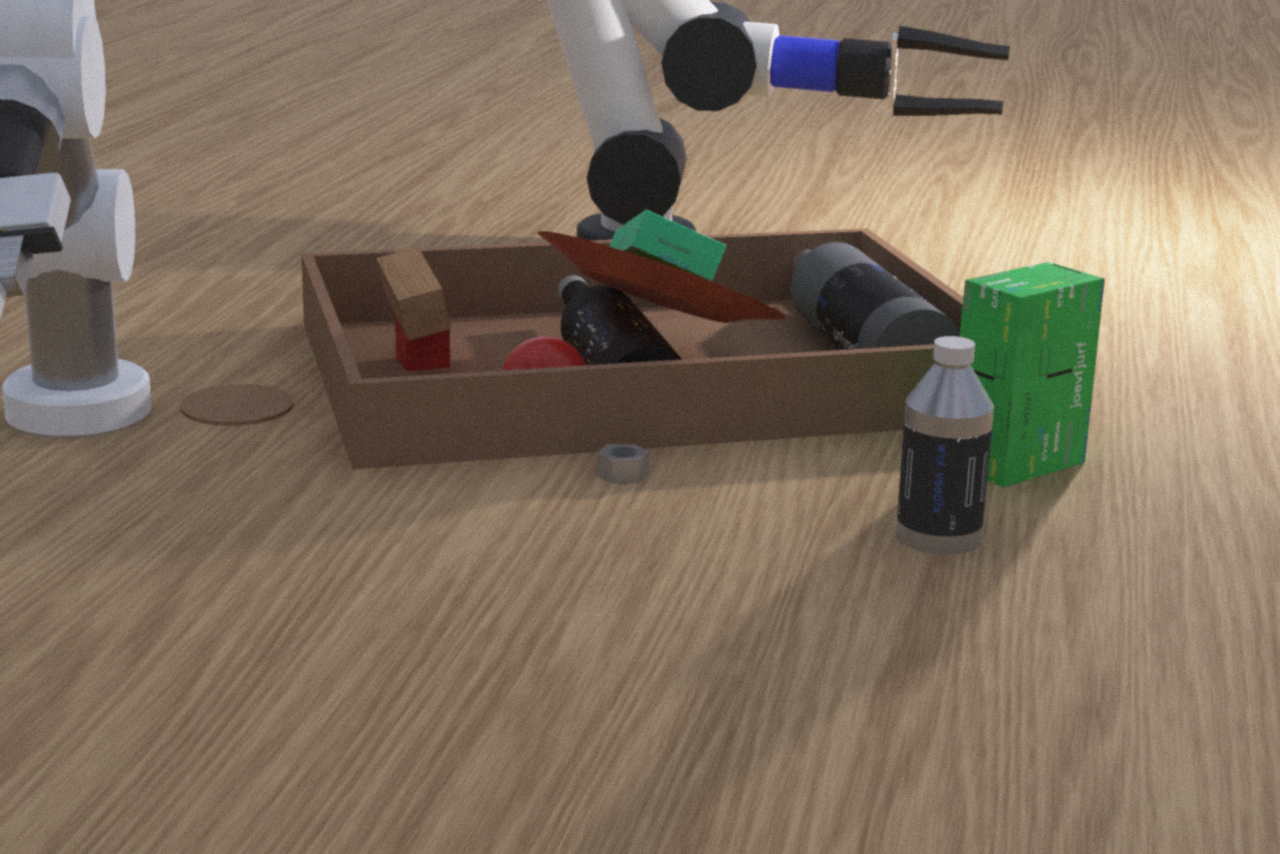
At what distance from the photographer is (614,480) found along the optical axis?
164.8 centimetres

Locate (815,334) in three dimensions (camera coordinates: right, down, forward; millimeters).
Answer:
(177, -93, 2030)

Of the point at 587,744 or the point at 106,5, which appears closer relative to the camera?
the point at 587,744

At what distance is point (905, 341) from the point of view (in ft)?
5.990

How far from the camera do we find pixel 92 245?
1.671 m

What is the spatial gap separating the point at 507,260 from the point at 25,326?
48.4cm

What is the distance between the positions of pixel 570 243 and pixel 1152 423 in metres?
0.550

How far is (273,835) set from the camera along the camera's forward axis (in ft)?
3.743

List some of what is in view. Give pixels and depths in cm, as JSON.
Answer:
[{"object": "coaster", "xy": [236, 404], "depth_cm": 179.3}, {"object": "bottle", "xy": [945, 455], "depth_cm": 150.4}]

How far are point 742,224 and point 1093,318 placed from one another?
830 mm

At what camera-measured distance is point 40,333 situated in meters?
1.712

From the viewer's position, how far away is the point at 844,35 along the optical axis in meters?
3.768

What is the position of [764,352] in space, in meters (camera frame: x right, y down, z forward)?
(0.122, -0.073, 1.972)

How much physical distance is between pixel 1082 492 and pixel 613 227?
0.777 metres

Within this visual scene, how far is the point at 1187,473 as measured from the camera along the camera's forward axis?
170.3 centimetres

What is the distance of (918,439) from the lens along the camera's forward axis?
59.48 inches

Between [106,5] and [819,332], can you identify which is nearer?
[819,332]
